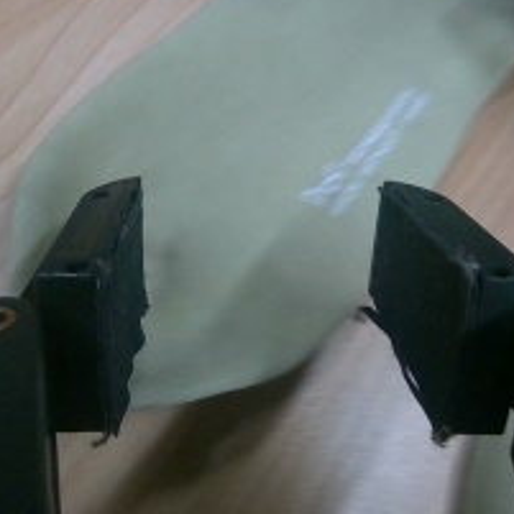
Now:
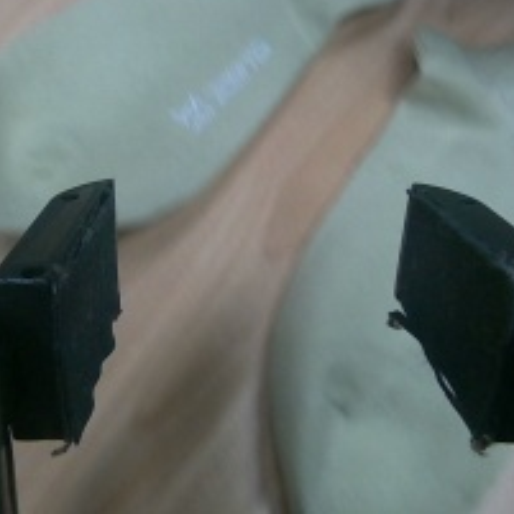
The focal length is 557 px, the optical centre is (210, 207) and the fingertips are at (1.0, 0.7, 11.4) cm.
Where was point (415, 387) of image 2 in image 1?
out of view
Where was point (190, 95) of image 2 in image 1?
[326, 166]
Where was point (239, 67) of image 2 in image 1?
[389, 124]
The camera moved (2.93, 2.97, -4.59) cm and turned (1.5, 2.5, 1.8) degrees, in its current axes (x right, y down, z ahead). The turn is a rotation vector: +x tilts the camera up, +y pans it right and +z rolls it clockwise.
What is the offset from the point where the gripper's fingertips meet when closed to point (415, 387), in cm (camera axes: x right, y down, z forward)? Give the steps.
In image 1: out of view, so can't triangulate
Depth: about 15.2 cm
Right of the camera = (x - centre x) * depth / focal length = (415 - 210) * 15.2 / 557 = 5.6 cm
Down from the camera = (y - centre y) * depth / focal length = (387 - 207) * 15.2 / 557 = 4.9 cm
Offset = (right, down, depth) - fingertips = (5.6, 4.9, 15.2) - (1.0, 0.7, 11.4) = (4.6, 4.2, 3.8) cm
If I closed now, would that point be between the fingertips? no
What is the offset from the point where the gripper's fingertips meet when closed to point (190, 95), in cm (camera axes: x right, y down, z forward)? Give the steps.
In image 1: (326, 166)
Lens distortion: small
With the camera's turn undone = (326, 166) rotated by (-1.5, -2.5, -1.8) degrees = (300, 178)
Disparity in x = 300 - 190 = 110 px
Pixels from centre = 300 - 210 = 90 px
Depth = (focal length * move right - pixels from centre * move ahead) / disparity = (557 * 2.93 - 90 * (-4.59)) / 110 = (1632.01 - (-413.1)) / 110 = 2045.11 / 110 = 18.6 cm
Right of the camera = (x - centre x) * depth / focal length = (190 - 210) * 18.6 / 557 = -0.7 cm
Down from the camera = (y - centre y) * depth / focal length = (95 - 207) * 18.6 / 557 = -3.7 cm
Offset = (right, down, depth) - fingertips = (-0.7, -3.7, 18.6) - (1.0, 0.7, 11.4) = (-1.7, -4.4, 7.2) cm
If I closed now, would that point be between the fingertips? no
